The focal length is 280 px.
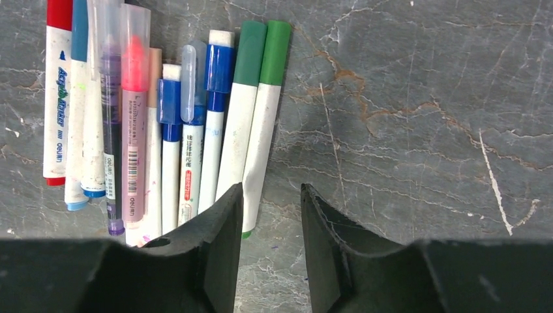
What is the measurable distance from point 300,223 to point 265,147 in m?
0.053

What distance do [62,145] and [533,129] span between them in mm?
260

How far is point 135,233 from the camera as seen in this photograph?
0.173 meters

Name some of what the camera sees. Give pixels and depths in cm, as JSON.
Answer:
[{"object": "outer green-capped pen", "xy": [264, 124], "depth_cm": 15.3}]

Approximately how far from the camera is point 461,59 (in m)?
0.141

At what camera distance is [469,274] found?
3.2 cm

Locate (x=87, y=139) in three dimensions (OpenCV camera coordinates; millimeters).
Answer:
(-105, -10, 156)

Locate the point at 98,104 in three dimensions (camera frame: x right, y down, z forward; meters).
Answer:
(-0.094, -0.029, 0.149)

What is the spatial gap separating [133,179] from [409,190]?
0.509ft

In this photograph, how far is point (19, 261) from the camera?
3.3 centimetres

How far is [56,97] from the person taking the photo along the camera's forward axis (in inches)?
6.09

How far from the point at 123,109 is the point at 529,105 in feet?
0.681

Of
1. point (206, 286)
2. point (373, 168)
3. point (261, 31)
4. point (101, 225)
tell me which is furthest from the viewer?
point (101, 225)

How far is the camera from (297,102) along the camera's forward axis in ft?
0.505

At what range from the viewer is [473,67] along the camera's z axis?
0.141 metres

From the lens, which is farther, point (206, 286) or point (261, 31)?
point (261, 31)

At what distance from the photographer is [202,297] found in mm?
64
